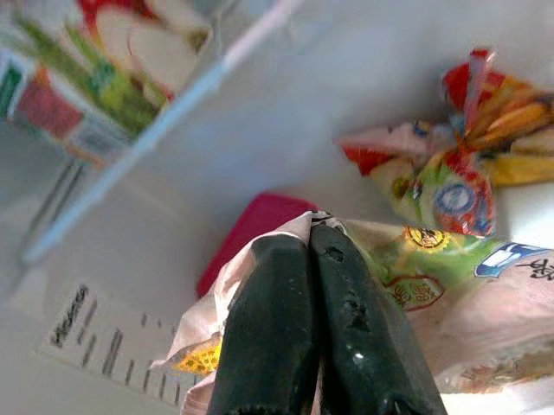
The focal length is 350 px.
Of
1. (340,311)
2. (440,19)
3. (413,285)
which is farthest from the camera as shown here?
(440,19)

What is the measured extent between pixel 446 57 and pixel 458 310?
157mm

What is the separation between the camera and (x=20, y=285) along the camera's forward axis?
197mm

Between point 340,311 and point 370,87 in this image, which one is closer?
point 340,311

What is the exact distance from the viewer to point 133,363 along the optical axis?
0.224m

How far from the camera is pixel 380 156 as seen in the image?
0.225 metres

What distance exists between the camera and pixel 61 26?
123mm

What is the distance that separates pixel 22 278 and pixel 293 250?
19.5cm

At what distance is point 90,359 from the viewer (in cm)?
20.7

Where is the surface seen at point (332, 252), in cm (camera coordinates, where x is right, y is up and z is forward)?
(1.3, -1.0, 7.8)

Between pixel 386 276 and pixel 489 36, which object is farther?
pixel 489 36

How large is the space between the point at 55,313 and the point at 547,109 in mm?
307

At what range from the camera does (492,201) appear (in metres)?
0.189

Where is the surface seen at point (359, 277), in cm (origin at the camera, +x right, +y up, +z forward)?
(1.7, -1.4, 7.0)

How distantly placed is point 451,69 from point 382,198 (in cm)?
8.7

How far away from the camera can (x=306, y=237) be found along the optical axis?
87 millimetres

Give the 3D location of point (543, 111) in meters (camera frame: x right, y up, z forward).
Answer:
(0.152, 0.053, 0.197)

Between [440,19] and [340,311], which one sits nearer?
[340,311]

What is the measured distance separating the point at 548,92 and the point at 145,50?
22.2 centimetres

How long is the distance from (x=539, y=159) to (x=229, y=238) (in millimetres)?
195

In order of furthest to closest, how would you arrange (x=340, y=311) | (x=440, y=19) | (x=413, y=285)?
(x=440, y=19)
(x=413, y=285)
(x=340, y=311)

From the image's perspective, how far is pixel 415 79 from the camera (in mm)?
204

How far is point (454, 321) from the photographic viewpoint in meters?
0.102
